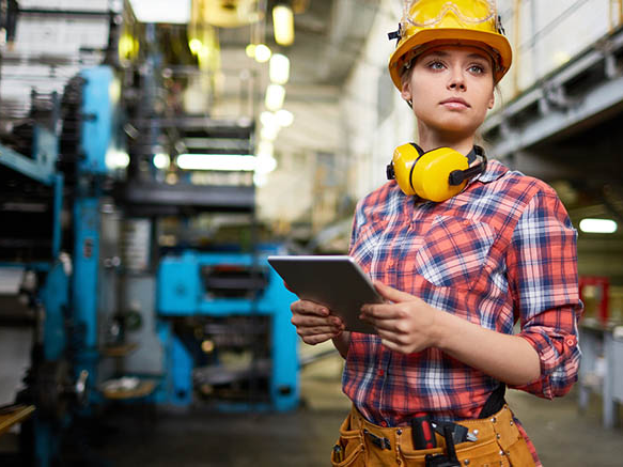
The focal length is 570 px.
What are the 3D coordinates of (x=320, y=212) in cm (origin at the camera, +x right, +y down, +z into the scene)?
(26, -64, 1707)

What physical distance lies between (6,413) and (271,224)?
1459cm

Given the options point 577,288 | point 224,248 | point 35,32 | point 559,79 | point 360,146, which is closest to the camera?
point 577,288

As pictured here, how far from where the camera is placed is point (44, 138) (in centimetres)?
416

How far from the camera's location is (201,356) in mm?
7085

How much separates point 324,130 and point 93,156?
570 inches

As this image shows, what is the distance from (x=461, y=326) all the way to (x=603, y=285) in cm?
661

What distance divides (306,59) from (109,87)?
13.6 m

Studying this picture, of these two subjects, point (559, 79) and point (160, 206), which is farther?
point (160, 206)

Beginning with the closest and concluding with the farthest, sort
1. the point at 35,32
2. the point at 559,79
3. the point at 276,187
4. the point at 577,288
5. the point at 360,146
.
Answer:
the point at 577,288, the point at 559,79, the point at 35,32, the point at 360,146, the point at 276,187

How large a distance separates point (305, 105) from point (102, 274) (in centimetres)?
1465

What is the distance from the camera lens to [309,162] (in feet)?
63.1

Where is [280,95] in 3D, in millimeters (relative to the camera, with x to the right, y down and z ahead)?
(-624, -2799, 11551)

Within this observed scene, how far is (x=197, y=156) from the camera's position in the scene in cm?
787

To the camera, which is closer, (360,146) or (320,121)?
(360,146)

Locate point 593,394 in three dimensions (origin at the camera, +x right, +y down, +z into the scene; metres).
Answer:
(3.80, 2.17, 7.49)

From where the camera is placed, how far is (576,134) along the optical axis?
592cm

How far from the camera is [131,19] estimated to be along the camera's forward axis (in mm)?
7124

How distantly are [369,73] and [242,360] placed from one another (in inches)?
296

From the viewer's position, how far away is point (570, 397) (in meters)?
7.29

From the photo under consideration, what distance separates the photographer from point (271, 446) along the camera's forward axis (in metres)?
5.34

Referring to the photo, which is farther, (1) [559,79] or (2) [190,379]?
(2) [190,379]

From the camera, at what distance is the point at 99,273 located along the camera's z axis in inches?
218
